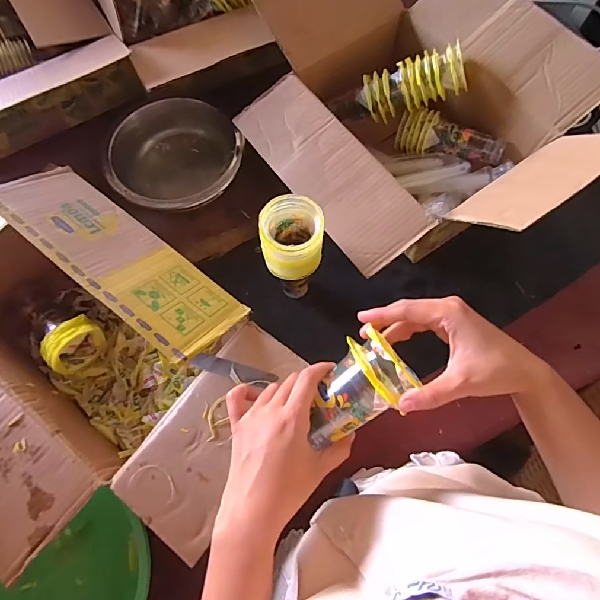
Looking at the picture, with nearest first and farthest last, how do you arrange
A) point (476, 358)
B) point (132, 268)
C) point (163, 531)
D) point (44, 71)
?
point (476, 358) < point (163, 531) < point (132, 268) < point (44, 71)

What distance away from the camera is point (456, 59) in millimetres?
581

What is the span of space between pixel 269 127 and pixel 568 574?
59.4 centimetres

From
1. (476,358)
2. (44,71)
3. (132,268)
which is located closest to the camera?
(476,358)

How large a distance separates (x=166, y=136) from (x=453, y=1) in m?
0.515

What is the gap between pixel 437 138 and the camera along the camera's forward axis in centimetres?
65.9

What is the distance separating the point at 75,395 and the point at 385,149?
24.35 inches

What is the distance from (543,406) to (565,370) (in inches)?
13.26

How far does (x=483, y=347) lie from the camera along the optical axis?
30.7 cm

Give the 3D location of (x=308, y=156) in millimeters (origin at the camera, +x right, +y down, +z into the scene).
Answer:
(11, -210, 585)

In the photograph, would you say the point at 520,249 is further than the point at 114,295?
Yes

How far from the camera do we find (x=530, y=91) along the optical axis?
59.1 cm

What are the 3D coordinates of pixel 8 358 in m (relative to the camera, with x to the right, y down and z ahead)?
(-0.378, 0.074, 0.527)

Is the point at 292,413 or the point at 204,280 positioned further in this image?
the point at 204,280

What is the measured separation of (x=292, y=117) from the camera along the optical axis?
60.3 centimetres

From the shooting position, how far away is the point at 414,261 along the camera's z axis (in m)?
0.646

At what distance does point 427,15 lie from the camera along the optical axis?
0.647 m

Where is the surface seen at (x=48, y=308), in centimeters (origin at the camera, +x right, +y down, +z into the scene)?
(-36.2, 1.0, 58.4)

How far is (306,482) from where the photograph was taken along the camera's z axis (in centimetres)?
31.2

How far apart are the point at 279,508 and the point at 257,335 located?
0.218 m

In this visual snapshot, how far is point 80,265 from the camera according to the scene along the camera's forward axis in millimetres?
454

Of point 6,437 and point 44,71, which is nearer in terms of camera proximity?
point 6,437

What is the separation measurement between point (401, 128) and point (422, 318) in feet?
1.513
